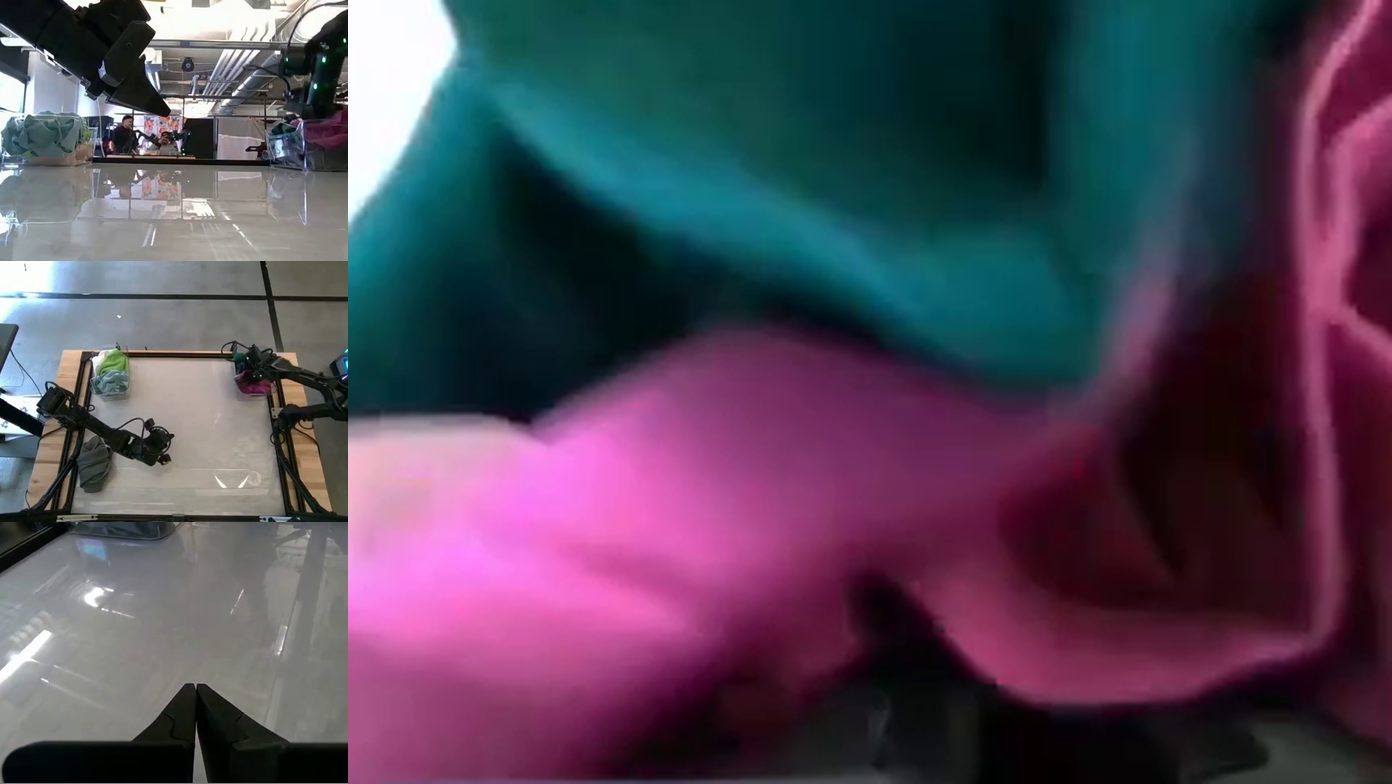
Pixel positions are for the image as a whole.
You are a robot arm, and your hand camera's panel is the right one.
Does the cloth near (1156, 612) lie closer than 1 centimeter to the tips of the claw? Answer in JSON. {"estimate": false}
